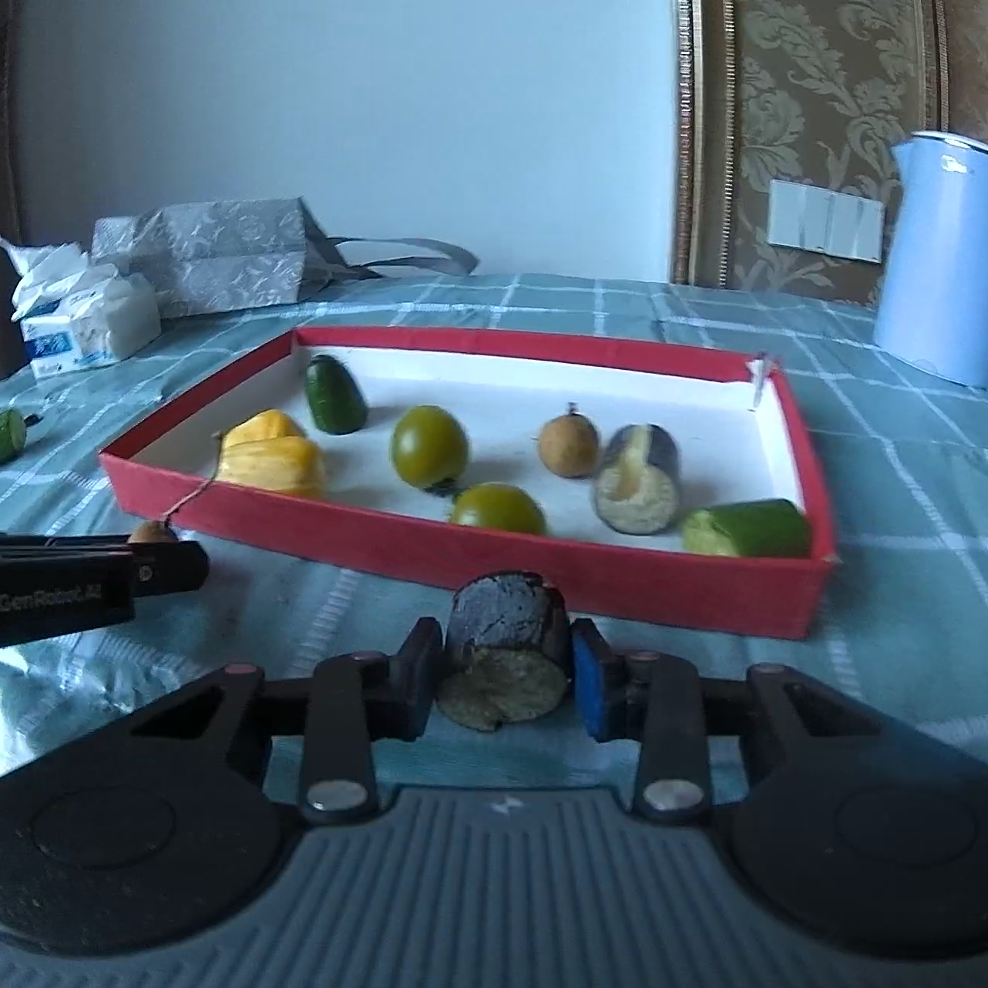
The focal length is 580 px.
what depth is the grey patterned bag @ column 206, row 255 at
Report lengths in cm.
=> 53 cm, roughly.
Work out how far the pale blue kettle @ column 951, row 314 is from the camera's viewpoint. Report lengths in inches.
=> I'd say 15 in.
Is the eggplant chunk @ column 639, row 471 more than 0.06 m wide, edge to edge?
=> no
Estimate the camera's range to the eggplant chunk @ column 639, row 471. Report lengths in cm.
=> Roughly 21 cm.
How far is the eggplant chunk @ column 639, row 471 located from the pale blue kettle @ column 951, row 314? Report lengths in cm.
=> ~42 cm
